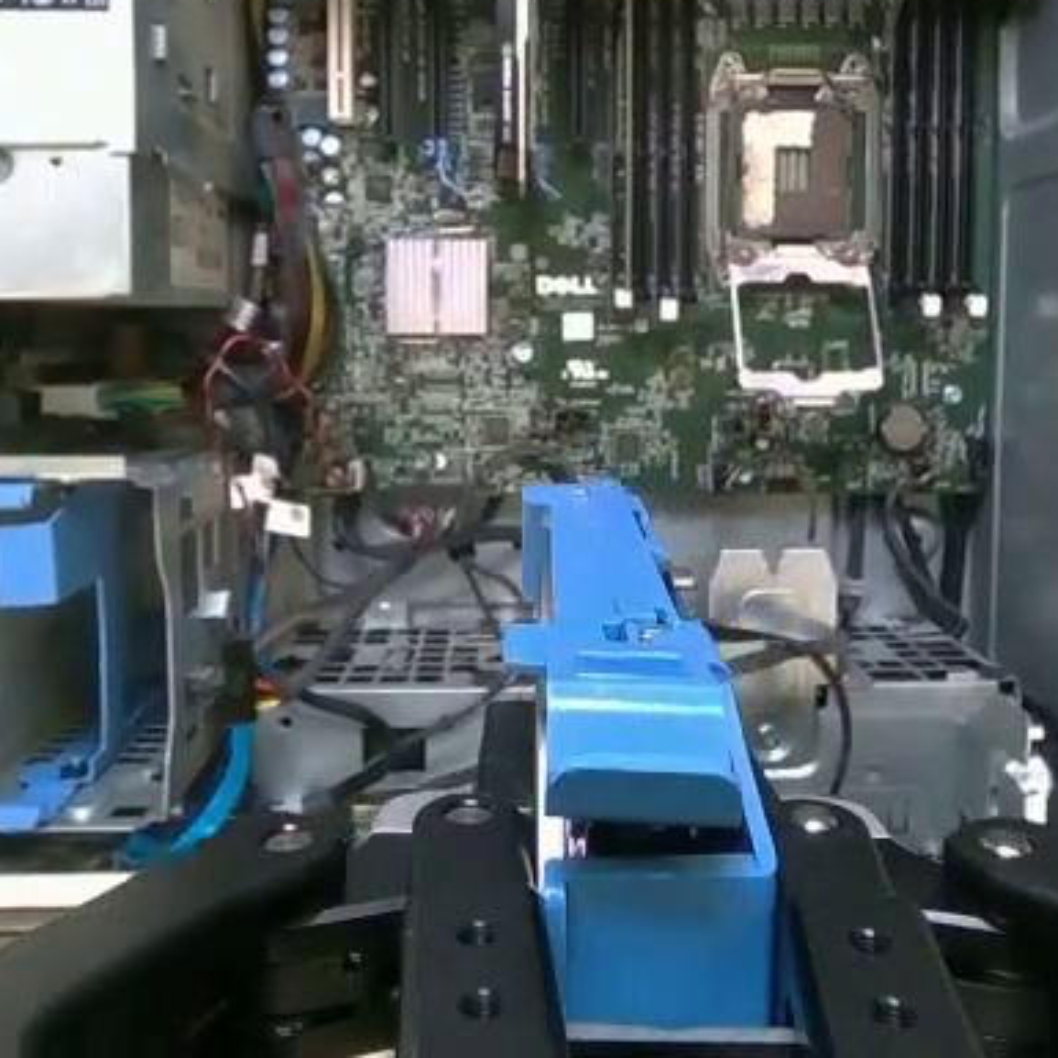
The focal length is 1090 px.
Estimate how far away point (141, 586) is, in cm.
41.6
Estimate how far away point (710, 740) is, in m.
0.110
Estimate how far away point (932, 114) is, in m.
0.488
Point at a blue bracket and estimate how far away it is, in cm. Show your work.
Location: (647, 748)
Edge pixels: (546, 772), (744, 742)
Apparent span = √((744 − 546)² + (772 − 742)²) = 200 px
Physical span ≈ 2.1 cm
Distance from the camera = focal length × physical span / apparent span = 1090 × 2.1 / 200 = 11.4 cm
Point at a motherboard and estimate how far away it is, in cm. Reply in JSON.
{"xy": [636, 103], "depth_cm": 48.5}
